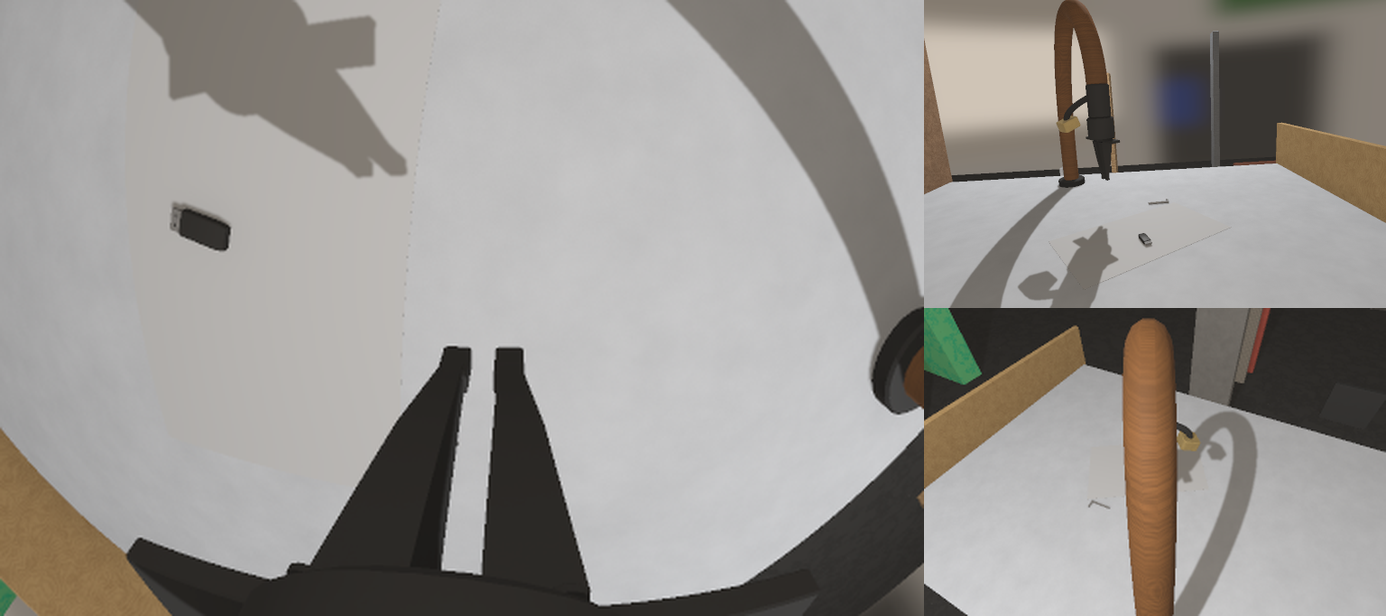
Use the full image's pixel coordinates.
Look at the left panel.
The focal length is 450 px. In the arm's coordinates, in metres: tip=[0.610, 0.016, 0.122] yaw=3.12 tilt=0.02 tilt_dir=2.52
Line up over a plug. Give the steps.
Plug: pixel (200, 229)
Going straight down, the gripper lands at: (493, 269)
Error right in the image ≈ -0.175 m
Error up in the image ≈ 0.027 m
Image right, in the arm's axes = (cos(yaw), sin(yaw)) = (cos(3.12), sin(3.12)) = (-1.000, 0.022)
Image up, in the arm's axes = (-sin(yaw), cos(yaw)) = (-0.022, -1.000)
Move = error right × image right + error up × image up = -0.175 × (-1.000, 0.022) + 0.027 × (-0.022, -1.000) = (0.174, -0.031) m
Target = tip + move = (0.610, 0.016) + (0.174, -0.031) = (0.784, -0.015) m
Distance to move = √(0.174² + (-0.031)²) = 0.177 m
Lined up already (within 0.02 m)? 0.177 ≥ 0.02, so no
